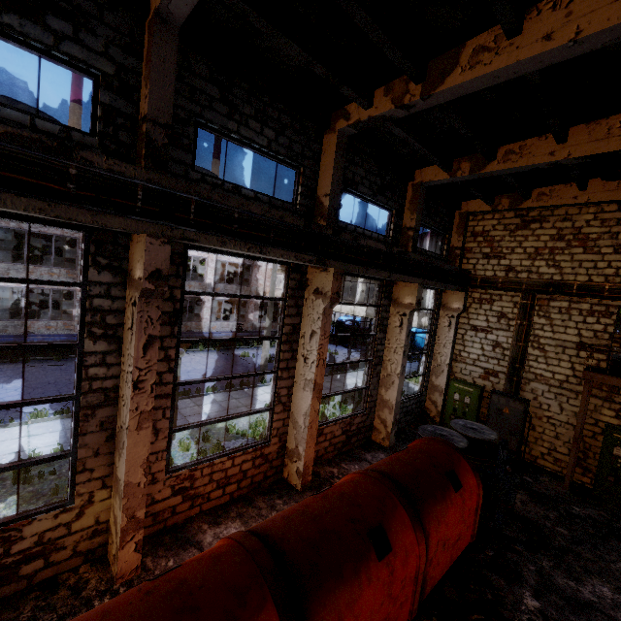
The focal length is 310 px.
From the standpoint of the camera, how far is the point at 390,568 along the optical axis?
201 inches

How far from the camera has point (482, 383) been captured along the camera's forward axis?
13.9 meters

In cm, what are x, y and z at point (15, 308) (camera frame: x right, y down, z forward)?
(-2539, -21, 2669)

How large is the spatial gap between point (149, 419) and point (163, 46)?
21.4ft

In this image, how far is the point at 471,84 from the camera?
591cm

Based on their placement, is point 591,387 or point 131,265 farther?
point 591,387

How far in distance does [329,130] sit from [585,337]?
1161cm

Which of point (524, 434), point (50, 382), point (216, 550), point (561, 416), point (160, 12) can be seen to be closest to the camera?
point (216, 550)

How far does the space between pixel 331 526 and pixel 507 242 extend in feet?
43.5

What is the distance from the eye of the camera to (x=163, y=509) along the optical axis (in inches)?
276

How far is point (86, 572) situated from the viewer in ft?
19.4

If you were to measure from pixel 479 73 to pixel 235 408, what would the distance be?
1467 cm

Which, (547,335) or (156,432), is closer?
(156,432)

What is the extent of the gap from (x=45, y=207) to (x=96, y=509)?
18.6 ft

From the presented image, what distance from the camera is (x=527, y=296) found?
1266cm

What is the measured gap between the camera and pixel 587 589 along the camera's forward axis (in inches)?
274

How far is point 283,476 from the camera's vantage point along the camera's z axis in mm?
9359

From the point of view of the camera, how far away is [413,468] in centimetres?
702

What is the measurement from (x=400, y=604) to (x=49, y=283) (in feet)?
26.5

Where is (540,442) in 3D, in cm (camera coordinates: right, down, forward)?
(910, 523, 1226)

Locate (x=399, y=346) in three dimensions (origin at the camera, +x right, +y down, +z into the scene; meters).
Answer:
(3.34, 1.37, 11.70)

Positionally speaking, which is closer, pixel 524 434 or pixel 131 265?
pixel 131 265

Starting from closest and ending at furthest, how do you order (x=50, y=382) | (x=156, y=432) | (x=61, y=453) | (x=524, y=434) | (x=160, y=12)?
(x=160, y=12), (x=61, y=453), (x=156, y=432), (x=524, y=434), (x=50, y=382)
